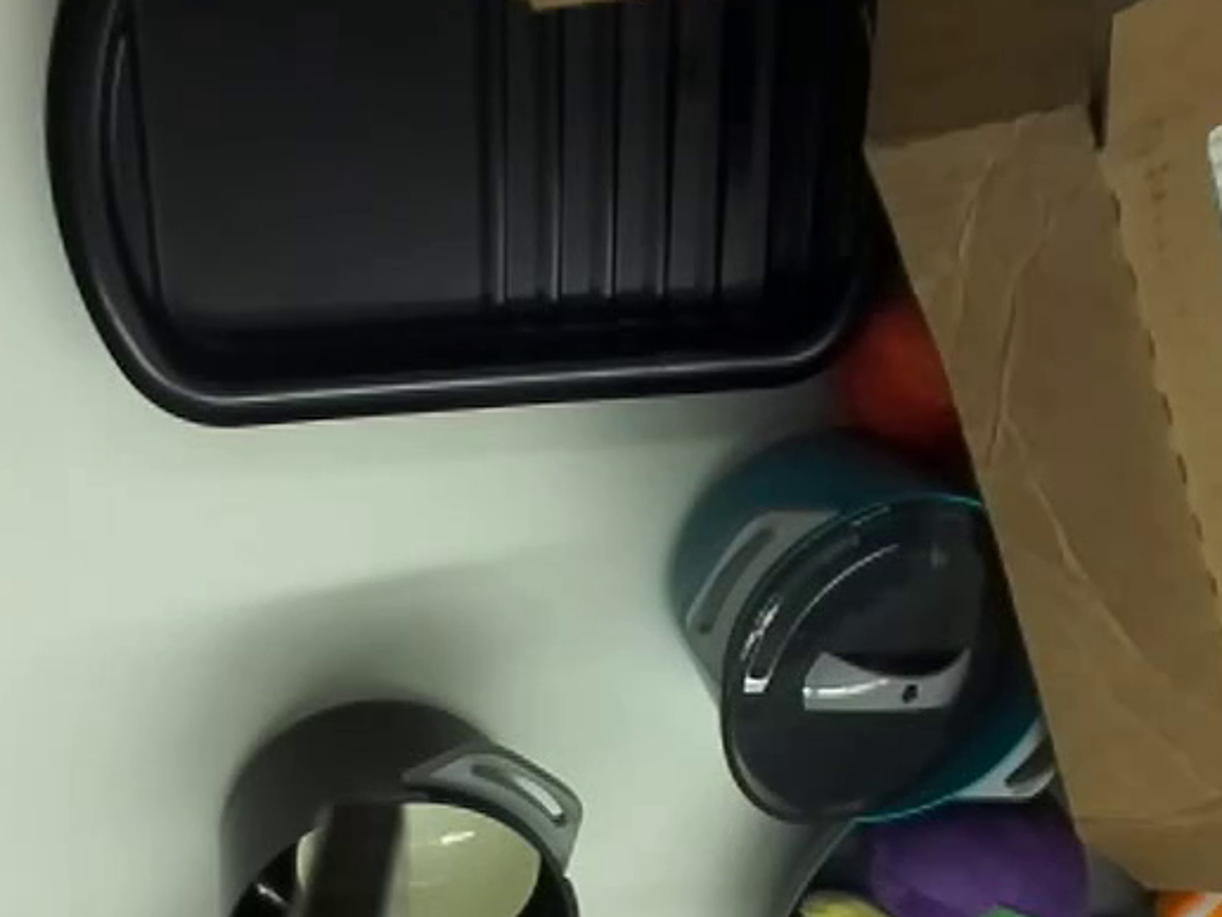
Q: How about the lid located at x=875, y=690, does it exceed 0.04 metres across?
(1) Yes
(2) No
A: (1)
